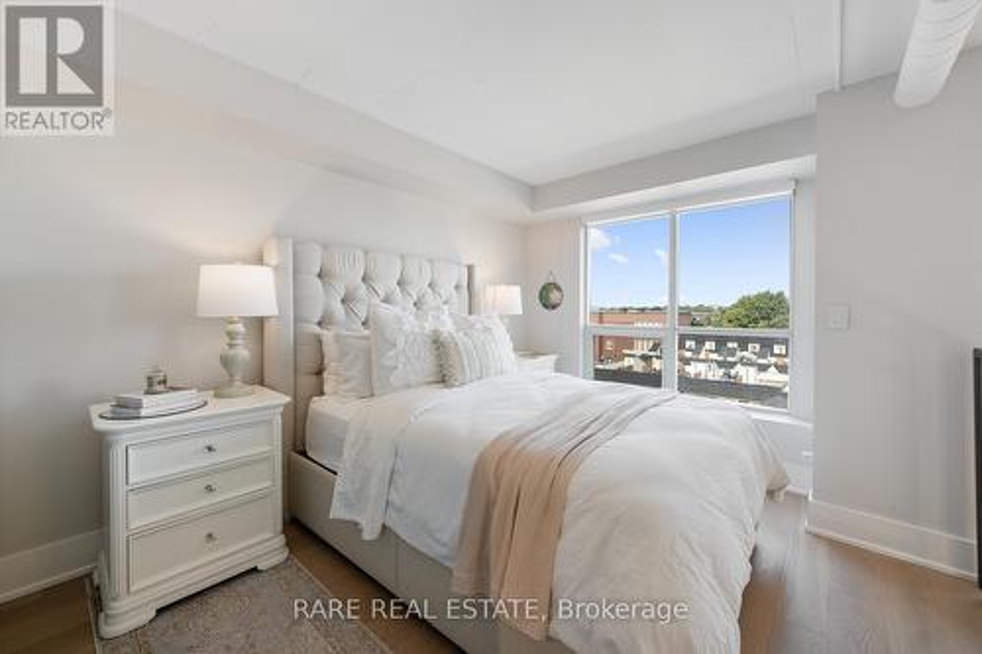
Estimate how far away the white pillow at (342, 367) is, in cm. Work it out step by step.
Edges: (344, 328), (344, 396)
Actual span ~ 37.9 cm
Span in pixels = 396 - 328 = 68 px
Focal length ~ 400 px
Distance = focal length * actual span / span in pixels = 400 * 37.9 / 68 = 222.9 cm
